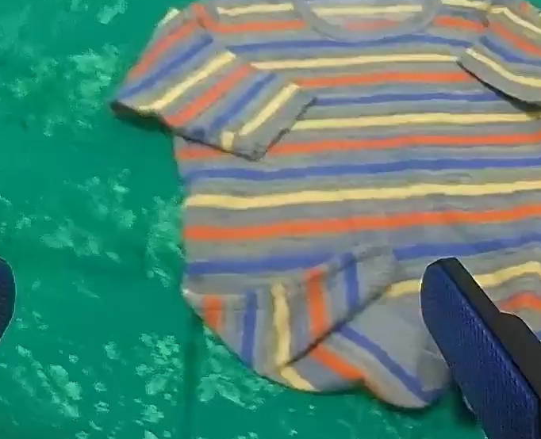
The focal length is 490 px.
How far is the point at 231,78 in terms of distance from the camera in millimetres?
442

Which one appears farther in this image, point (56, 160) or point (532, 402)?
point (56, 160)

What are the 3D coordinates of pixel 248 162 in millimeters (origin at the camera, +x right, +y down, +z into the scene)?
(-18, -46, 397)

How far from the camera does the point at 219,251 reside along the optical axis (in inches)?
14.14

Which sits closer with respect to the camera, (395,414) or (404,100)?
(395,414)

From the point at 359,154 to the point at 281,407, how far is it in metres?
0.21

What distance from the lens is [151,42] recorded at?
47.2 centimetres

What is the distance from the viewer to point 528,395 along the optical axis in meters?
0.07

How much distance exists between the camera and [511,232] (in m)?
0.35

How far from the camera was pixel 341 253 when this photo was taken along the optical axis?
0.35m

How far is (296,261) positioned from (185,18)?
0.985ft

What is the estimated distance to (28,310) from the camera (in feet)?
1.12

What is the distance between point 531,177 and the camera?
37.4 centimetres

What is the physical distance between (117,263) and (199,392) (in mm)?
118

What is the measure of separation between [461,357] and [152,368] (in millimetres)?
262

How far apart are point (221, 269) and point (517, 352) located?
282 millimetres

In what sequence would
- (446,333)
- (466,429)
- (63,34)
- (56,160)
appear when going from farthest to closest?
(63,34) > (56,160) > (466,429) > (446,333)

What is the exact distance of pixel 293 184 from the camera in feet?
1.26

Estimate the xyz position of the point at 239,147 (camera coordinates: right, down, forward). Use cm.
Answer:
(-2.5, -5.9, 40.1)

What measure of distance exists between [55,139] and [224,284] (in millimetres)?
218

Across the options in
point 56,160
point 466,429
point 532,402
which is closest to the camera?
point 532,402

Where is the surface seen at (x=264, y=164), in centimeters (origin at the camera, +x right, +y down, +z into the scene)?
(-0.5, -4.5, 39.5)
